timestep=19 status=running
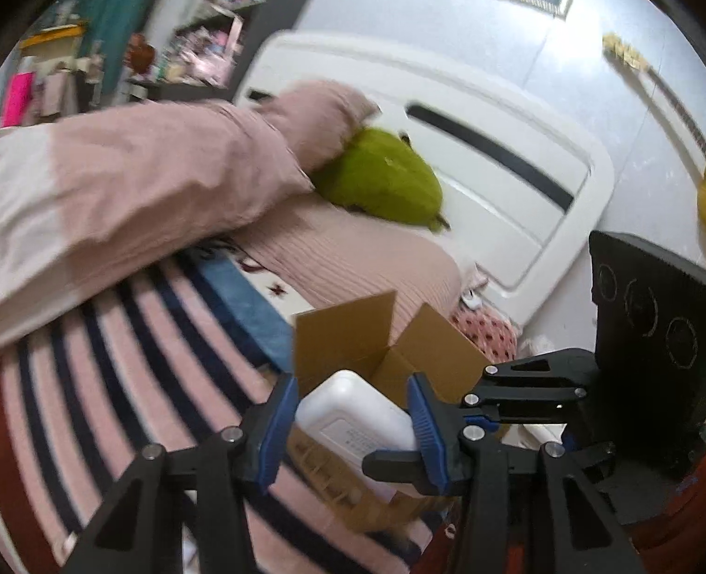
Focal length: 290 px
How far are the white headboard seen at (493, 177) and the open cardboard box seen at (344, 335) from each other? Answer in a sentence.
In the real scene, the white headboard seen at (493, 177) and the open cardboard box seen at (344, 335) are separated by 62.0cm, point to point.
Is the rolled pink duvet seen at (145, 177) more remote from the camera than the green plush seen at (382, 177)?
no
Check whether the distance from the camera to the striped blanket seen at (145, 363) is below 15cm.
no
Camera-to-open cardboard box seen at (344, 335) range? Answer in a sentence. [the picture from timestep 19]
The estimated depth of the open cardboard box seen at (344, 335) from the camera is 26.3cm.
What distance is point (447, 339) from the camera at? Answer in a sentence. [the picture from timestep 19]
Measured from the camera, point (447, 339) is 28.0cm away.
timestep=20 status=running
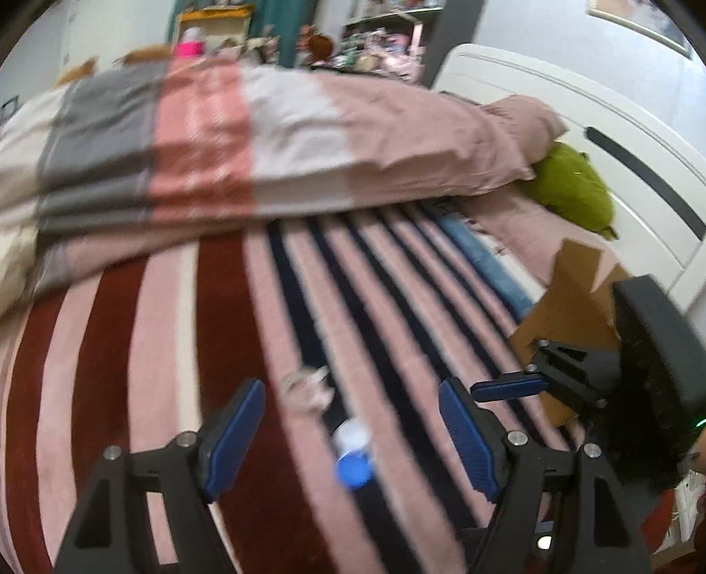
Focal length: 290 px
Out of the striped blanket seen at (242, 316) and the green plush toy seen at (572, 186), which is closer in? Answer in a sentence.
Comparing how far the striped blanket seen at (242, 316) and the green plush toy seen at (572, 186) are from the camera, the nearer is the striped blanket.
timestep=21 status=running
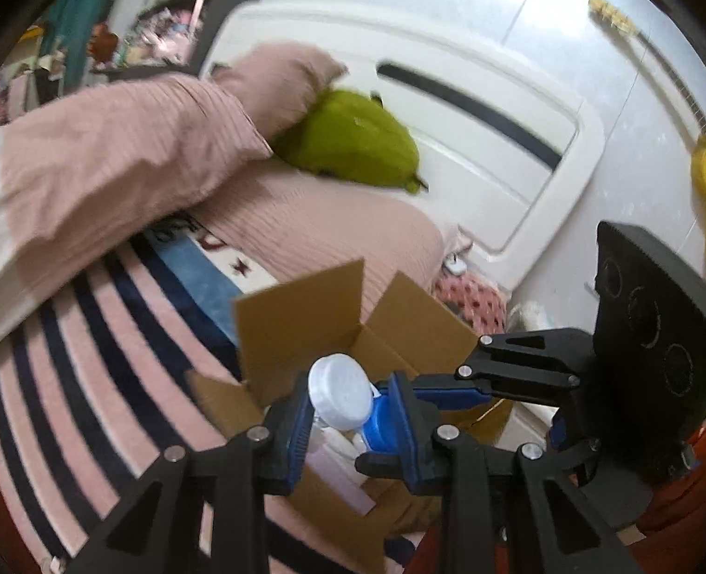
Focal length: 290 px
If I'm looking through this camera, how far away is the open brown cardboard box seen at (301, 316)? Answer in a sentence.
The camera's distance to the open brown cardboard box seen at (301, 316) comes out to 21.7cm.
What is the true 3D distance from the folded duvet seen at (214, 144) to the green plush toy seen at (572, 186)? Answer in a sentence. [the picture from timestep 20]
The distance from the folded duvet seen at (214, 144) to the green plush toy seen at (572, 186) is 81.8cm.
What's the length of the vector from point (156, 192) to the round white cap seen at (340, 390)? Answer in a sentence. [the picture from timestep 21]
In the real scene, point (156, 192) and the round white cap seen at (340, 390) are separated by 40.5cm, point to point.
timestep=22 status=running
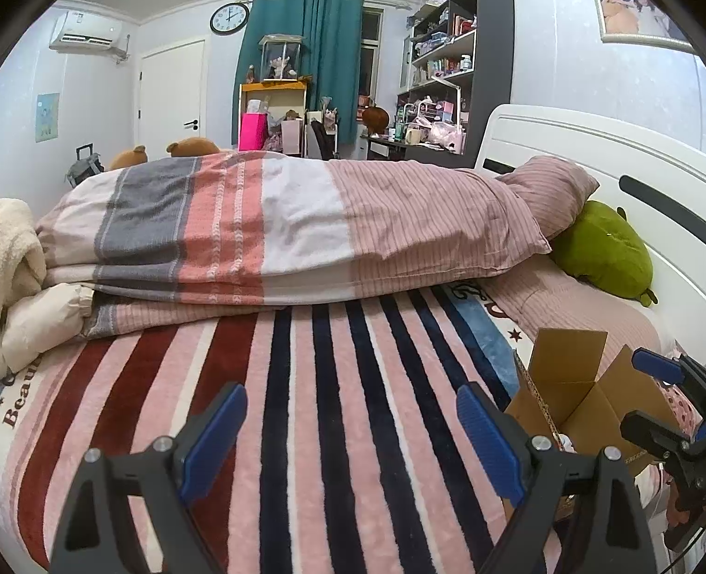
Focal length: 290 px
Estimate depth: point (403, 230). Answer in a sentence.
The camera's distance to point (403, 230) comes out to 52.8cm.
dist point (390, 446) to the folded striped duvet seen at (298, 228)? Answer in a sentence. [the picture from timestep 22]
In the real scene, point (390, 446) and the folded striped duvet seen at (298, 228) are separated by 38.5cm, point to point.
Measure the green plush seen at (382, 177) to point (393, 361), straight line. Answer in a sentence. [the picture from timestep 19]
Point (393, 361) lies at a distance from the green plush seen at (382, 177) of about 43.8cm.
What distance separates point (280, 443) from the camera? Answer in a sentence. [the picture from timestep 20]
Seen from the camera, point (280, 443) lies at a depth of 20.7cm.
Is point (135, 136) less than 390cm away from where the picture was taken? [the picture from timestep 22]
yes
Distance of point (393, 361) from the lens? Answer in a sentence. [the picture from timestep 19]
In camera coordinates, point (393, 361) has a depth of 32.3cm.
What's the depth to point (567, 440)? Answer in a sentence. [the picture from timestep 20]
Seen from the camera, point (567, 440) lies at a depth of 25.3cm.
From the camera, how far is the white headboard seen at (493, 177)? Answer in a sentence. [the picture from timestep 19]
The range from the camera to the white headboard seen at (493, 177) is 63.4cm.
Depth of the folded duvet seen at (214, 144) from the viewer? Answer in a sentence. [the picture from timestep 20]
The range from the camera to the folded duvet seen at (214, 144) is 34.0cm.
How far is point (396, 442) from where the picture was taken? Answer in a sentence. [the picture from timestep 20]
The distance between the lens and point (396, 442) is 23.2cm.
